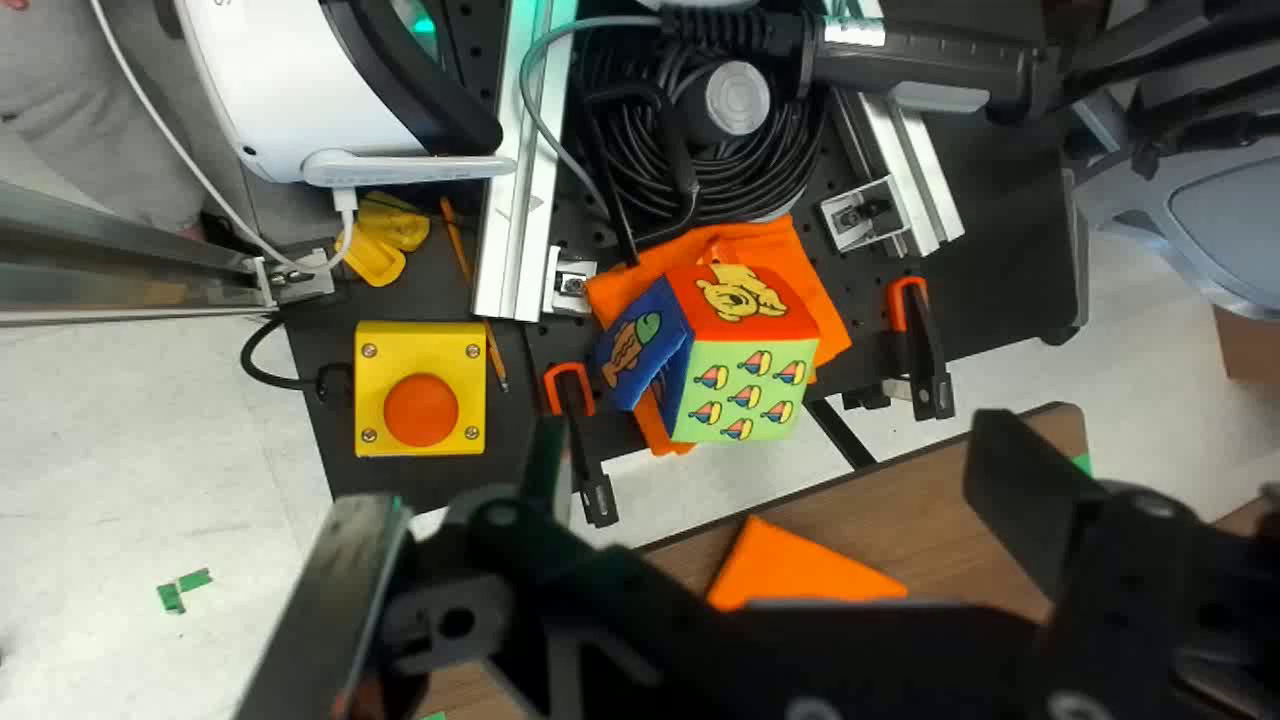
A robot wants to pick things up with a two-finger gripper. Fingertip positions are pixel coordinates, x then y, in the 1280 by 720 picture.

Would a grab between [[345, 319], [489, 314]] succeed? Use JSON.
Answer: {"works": false, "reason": "blocked"}

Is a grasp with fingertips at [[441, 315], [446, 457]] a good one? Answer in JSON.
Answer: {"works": true}

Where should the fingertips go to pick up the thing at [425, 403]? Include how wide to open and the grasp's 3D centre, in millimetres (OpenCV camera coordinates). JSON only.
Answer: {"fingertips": [[344, 387], [495, 386]], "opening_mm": 90, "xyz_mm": [-137, 15, 457]}

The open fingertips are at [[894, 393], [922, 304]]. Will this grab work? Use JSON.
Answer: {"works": false, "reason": "slips"}

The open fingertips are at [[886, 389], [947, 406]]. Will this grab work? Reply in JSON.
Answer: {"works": true}

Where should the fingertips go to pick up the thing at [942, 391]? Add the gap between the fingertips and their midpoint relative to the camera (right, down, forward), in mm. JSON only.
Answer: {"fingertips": [[872, 372], [943, 325]], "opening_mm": 72, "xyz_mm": [205, -11, 567]}

